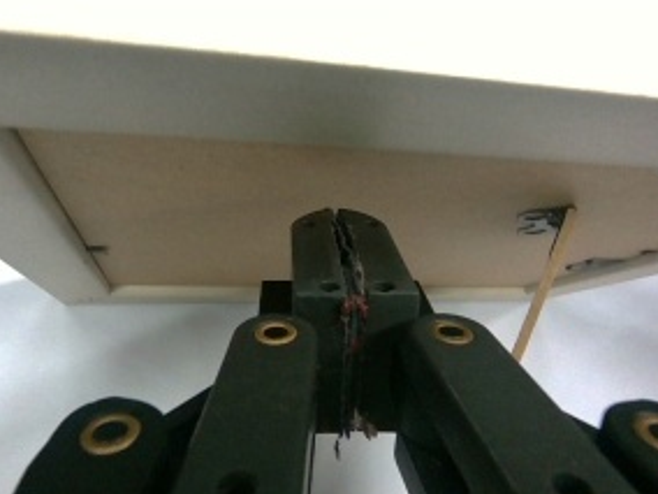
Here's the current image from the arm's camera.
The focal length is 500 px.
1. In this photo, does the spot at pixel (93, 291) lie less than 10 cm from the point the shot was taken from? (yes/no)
No
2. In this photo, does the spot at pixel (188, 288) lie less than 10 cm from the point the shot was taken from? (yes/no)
No
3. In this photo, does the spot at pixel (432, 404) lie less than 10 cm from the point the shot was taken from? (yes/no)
Yes
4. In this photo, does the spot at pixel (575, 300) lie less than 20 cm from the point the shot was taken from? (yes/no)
No
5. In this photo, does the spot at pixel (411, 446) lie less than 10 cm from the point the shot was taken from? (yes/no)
Yes
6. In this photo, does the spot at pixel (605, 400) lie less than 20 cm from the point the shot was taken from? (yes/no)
No
